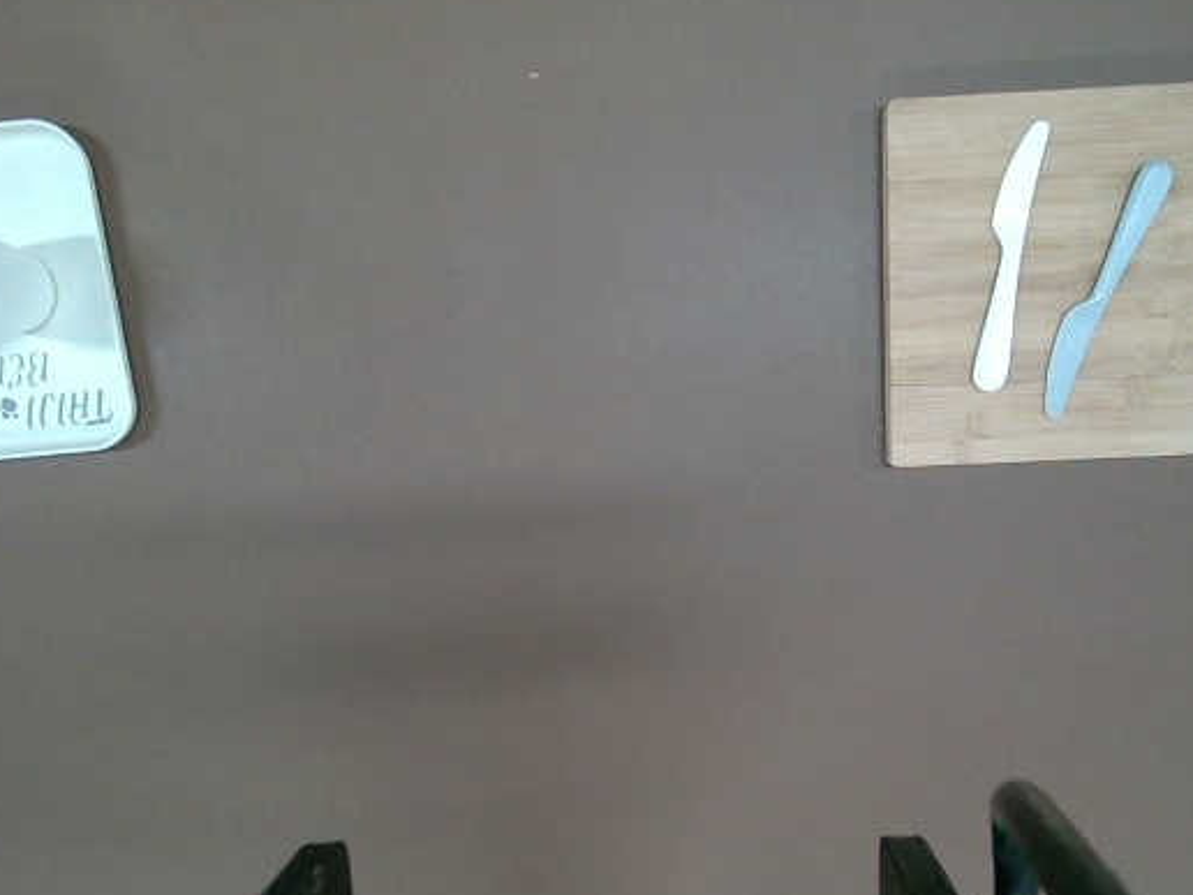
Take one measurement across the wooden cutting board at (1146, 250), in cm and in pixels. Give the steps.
True span ≈ 24.0 cm
Edges: (1139, 85), (1156, 455)
Apparent span = √((1156 − 1139)² + (455 − 85)²) = 370 px
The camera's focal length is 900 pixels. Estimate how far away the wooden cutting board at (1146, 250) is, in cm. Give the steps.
Distance from the camera = focal length × true span ÷ apparent span = 900 × 24.0 ÷ 370 = 58.4 cm
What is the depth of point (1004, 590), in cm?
63.8
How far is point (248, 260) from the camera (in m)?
0.611
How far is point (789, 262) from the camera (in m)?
0.604
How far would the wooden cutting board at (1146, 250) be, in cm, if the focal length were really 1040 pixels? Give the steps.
Distance from the camera = focal length × true span ÷ apparent span = 1040 × 24.0 ÷ 370 = 67.5 cm
